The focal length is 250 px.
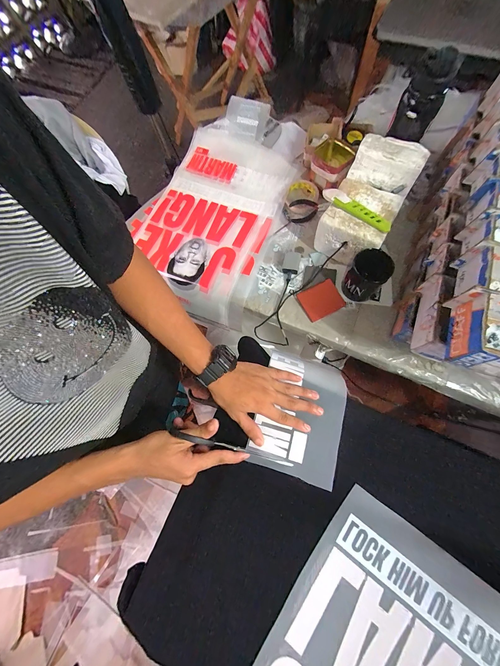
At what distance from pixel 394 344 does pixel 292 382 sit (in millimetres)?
292

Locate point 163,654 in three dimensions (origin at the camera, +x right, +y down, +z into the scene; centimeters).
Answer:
(-10.8, 41.0, 33.5)

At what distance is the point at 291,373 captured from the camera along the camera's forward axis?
41.6cm

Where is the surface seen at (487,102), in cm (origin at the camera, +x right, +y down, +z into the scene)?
(49.3, -48.0, 48.0)

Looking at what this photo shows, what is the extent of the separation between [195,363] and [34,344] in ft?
0.59

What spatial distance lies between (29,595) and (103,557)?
0.32 metres

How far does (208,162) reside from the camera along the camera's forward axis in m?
0.75

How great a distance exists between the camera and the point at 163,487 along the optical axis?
119.0 cm

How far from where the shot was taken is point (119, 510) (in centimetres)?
116.7

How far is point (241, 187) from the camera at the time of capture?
28.14 inches

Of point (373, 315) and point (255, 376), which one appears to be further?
point (373, 315)

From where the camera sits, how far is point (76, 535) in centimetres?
116.9

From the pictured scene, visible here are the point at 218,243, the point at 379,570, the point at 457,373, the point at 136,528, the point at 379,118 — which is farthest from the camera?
the point at 136,528

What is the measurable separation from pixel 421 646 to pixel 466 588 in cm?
8.8

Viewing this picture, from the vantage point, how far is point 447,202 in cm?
49.5

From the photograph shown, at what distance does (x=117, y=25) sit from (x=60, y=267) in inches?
37.23

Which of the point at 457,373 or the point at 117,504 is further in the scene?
the point at 117,504

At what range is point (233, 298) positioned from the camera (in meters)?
0.60

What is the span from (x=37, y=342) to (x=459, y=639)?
588mm

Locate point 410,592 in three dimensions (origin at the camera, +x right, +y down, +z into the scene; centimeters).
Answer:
(20.9, 33.3, 32.4)

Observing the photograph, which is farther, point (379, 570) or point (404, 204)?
point (404, 204)

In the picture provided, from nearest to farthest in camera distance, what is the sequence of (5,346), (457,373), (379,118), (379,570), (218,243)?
(5,346), (379,570), (457,373), (218,243), (379,118)

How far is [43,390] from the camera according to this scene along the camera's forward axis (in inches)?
10.09
